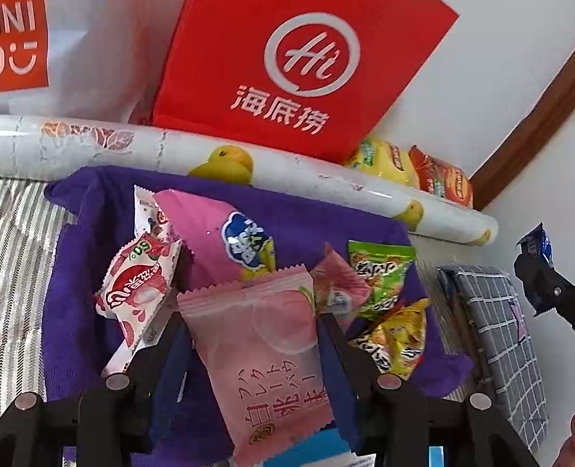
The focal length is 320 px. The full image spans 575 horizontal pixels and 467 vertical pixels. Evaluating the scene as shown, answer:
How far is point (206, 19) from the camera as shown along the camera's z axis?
0.20 metres

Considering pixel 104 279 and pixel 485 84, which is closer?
pixel 104 279

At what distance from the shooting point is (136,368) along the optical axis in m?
0.07

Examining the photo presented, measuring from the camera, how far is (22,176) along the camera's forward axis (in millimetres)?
199

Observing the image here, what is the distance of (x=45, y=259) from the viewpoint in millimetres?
191

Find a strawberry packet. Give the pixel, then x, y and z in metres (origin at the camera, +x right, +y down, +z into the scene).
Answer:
(137, 288), at (-0.084, 0.031, 0.166)

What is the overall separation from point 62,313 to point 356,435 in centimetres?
16.8

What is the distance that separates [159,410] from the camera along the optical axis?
0.07 meters

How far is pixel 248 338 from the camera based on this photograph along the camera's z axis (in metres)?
0.11

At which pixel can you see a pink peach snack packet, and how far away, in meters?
(263, 361), 0.111 meters

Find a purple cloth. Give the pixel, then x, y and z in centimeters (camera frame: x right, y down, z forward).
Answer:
(85, 294), at (-12.1, 3.7, 16.4)

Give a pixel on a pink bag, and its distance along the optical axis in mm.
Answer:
(205, 231), 179 mm

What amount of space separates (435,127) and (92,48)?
54.4 cm

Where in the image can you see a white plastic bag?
(13, 7)

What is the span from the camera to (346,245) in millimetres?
343

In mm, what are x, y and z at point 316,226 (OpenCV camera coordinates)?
(30, -7, 331)

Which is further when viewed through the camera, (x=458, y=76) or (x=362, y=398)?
(x=458, y=76)

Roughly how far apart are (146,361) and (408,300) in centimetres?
30.9

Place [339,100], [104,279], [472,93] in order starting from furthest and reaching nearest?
[472,93]
[339,100]
[104,279]

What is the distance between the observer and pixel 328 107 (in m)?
0.30

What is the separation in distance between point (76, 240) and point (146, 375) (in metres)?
0.15

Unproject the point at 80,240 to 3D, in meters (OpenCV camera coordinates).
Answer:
(-0.133, 0.004, 0.177)
